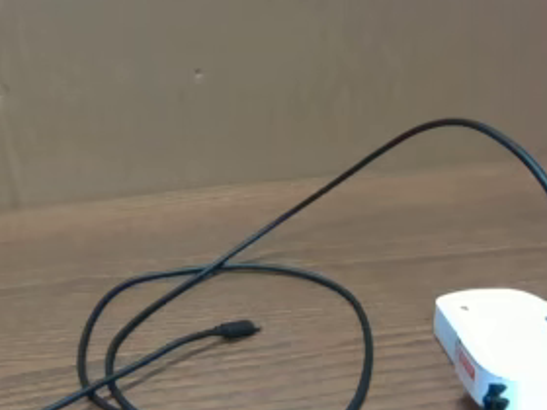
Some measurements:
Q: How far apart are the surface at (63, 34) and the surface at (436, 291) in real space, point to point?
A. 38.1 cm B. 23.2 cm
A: A
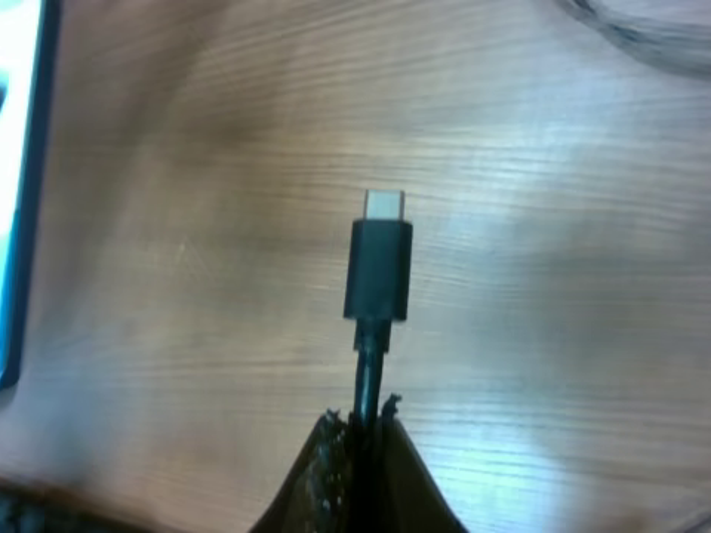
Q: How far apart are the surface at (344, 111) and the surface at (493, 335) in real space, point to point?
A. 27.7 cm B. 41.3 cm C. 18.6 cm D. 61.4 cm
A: C
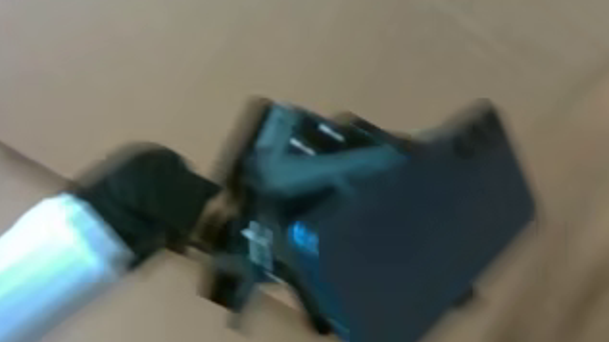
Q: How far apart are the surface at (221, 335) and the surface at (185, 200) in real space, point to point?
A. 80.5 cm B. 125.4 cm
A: A
